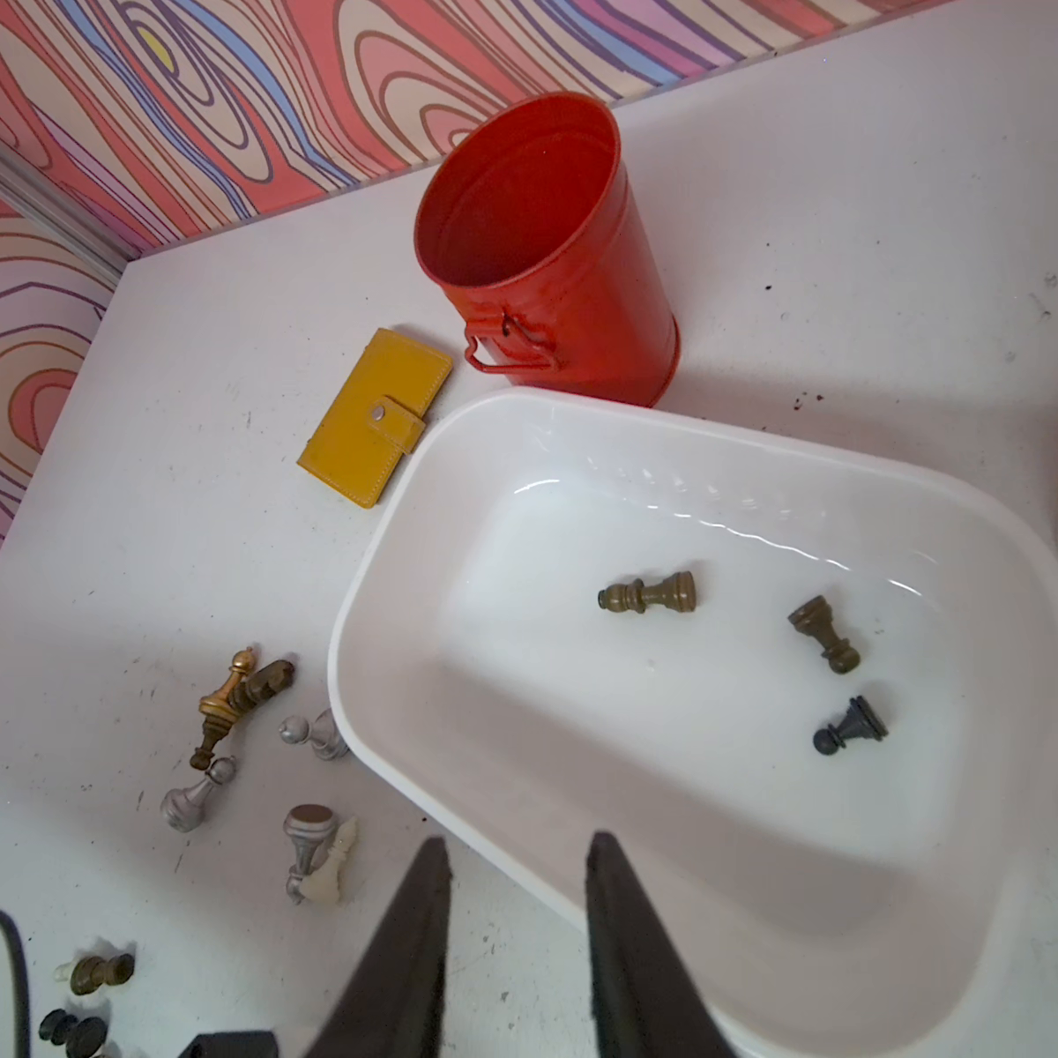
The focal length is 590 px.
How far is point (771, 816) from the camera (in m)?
0.23
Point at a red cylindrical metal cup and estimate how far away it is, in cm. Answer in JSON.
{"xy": [529, 229], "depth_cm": 30.5}
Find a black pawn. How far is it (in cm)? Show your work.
Position in the image: (859, 725)
Edge pixels: (821, 753), (875, 713)
Apparent size = √((875 - 821)² + (753 - 713)²) = 67 px
True size ≈ 2.4 cm
Depth = focal length · true size / apparent size = 590 · 2.4 / 67 = 21.1 cm
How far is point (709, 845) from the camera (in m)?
0.23
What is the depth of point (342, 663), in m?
0.27
